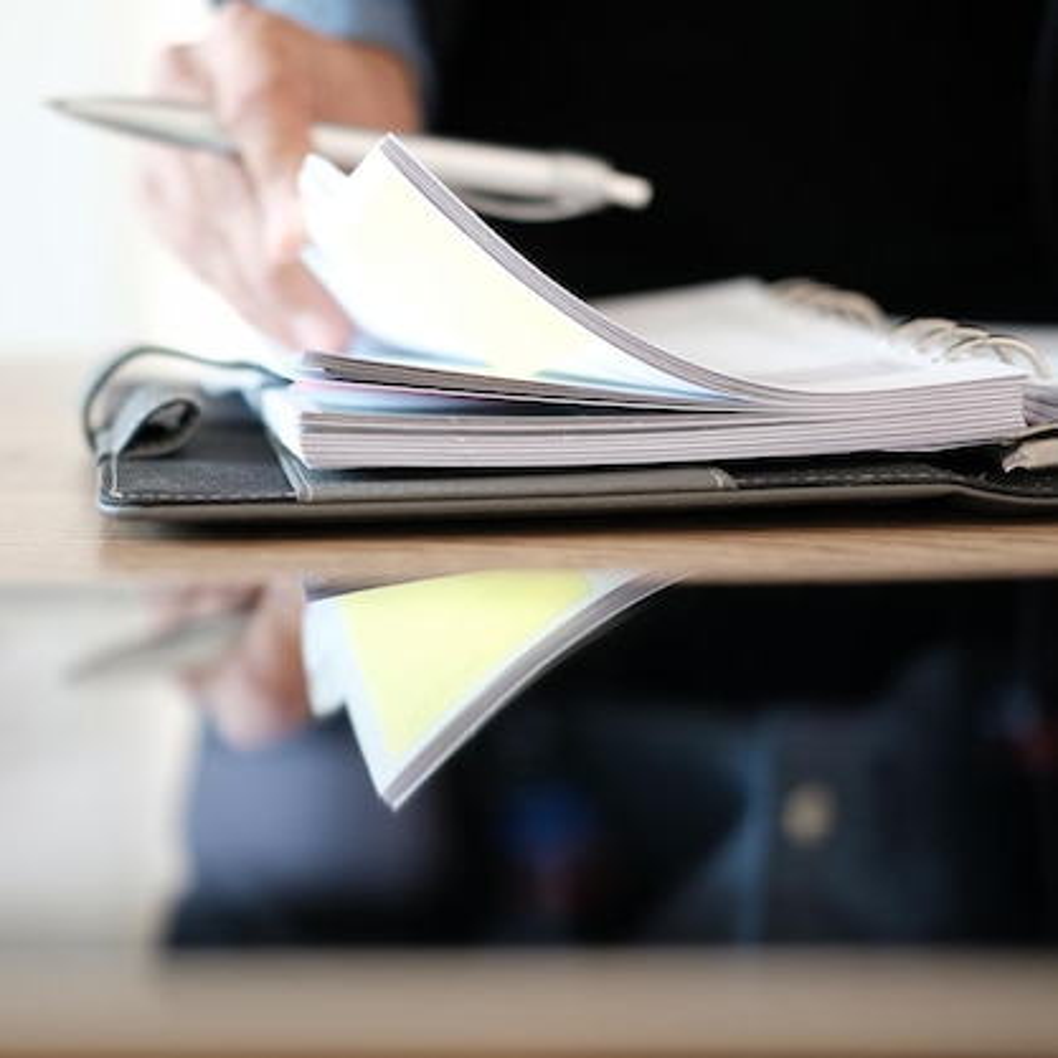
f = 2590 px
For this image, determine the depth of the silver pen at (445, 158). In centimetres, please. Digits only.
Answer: 63.2
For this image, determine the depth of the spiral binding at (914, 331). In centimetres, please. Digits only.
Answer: 53.8
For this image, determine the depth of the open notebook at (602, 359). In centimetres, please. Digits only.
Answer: 49.7
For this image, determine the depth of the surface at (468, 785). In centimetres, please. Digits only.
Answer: 38.7
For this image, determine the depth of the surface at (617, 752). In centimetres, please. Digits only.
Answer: 40.4
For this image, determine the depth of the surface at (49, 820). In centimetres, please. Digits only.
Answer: 38.7
